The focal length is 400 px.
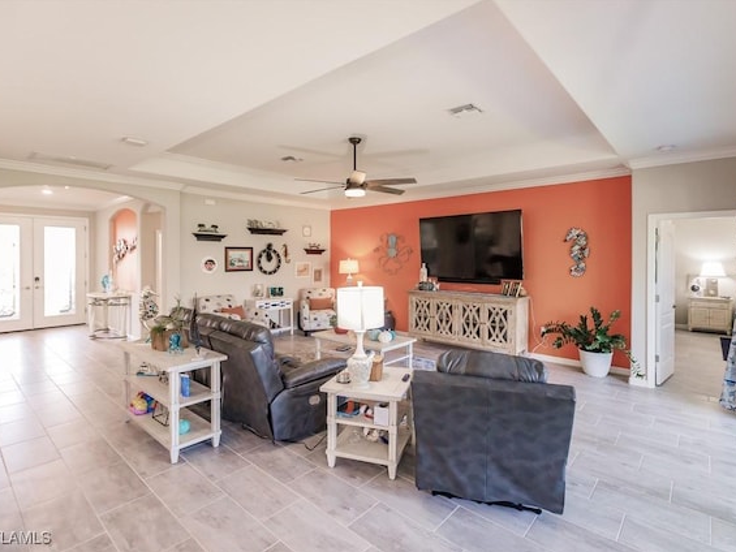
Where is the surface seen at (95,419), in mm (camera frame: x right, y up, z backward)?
(-2443, -1293, -3629)

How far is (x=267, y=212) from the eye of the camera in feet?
24.7

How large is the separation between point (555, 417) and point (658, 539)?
865 millimetres

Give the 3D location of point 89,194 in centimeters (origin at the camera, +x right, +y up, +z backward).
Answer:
(-507, 148, -735)

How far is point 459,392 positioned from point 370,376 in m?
0.82

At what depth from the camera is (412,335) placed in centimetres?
643

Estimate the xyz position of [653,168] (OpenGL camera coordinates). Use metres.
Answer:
(3.20, 1.20, -4.35)

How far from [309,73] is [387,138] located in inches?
86.9

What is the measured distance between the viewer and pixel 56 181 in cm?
493

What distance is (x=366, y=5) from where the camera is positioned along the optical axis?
1751mm

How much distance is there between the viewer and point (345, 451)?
275 cm

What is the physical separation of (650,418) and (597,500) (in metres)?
1.71

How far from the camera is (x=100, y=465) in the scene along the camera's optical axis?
285 cm

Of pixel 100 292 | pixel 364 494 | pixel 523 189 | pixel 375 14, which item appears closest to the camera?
pixel 375 14

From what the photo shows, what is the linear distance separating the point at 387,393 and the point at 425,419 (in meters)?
0.35

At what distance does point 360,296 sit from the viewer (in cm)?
275

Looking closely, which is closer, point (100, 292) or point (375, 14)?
point (375, 14)

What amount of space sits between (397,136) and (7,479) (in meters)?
4.36

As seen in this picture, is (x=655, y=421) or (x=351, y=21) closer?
(x=351, y=21)

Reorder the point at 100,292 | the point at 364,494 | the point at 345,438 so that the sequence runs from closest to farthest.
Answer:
the point at 364,494 < the point at 345,438 < the point at 100,292

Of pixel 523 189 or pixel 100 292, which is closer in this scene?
pixel 523 189

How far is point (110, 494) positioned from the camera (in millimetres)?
2509

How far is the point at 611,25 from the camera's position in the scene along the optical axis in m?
1.97
